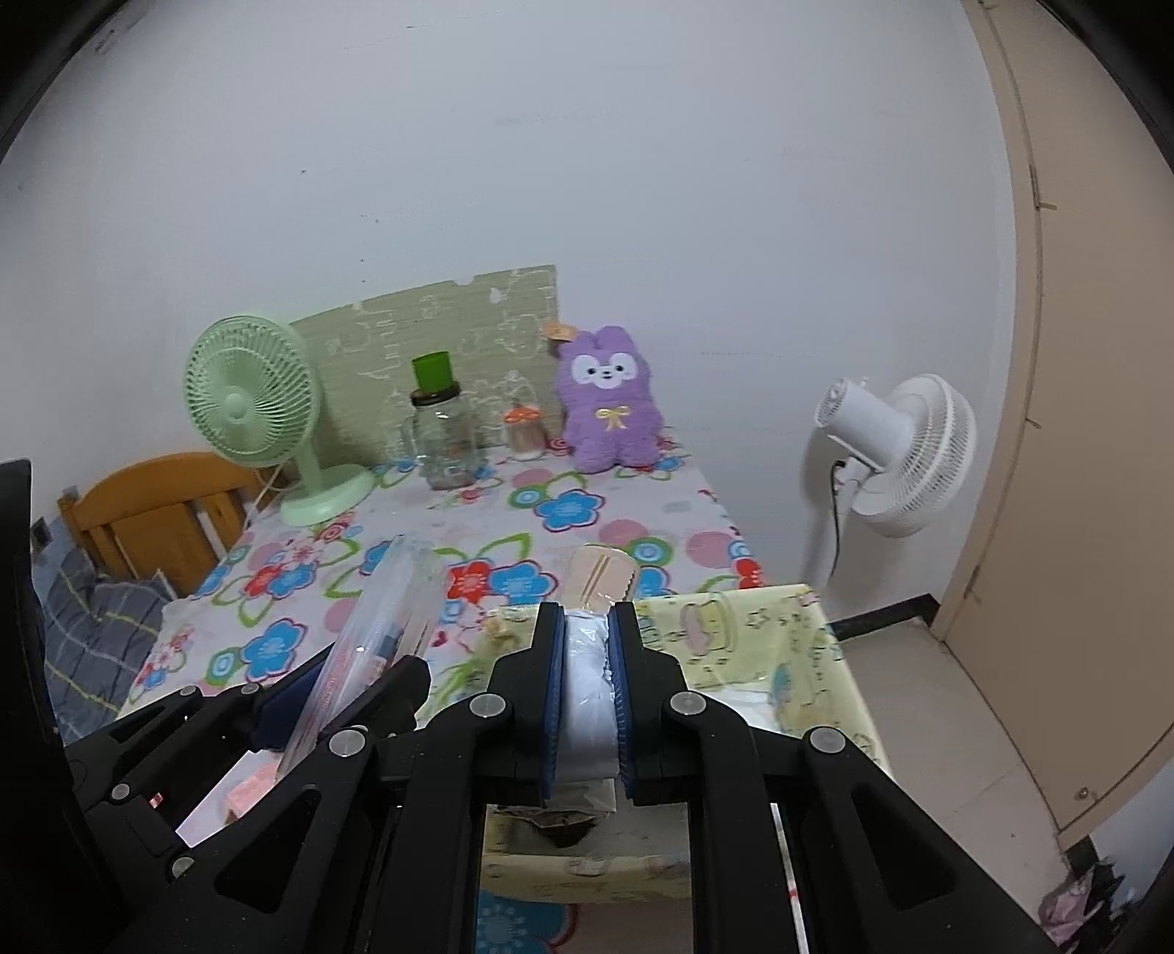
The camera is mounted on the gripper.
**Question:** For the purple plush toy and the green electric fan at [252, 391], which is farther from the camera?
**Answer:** The purple plush toy.

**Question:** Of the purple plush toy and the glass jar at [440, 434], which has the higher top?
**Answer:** The purple plush toy.

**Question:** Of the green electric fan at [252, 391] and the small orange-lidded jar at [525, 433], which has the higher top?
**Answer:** The green electric fan.

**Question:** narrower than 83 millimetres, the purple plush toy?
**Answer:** No.

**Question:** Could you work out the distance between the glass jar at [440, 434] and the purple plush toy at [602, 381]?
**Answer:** 233 millimetres.

